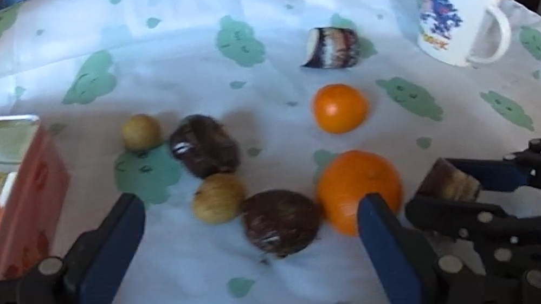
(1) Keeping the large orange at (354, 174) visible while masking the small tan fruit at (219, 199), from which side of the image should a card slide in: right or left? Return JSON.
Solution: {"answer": "left"}
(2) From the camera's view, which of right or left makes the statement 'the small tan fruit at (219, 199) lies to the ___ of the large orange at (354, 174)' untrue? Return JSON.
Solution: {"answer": "right"}
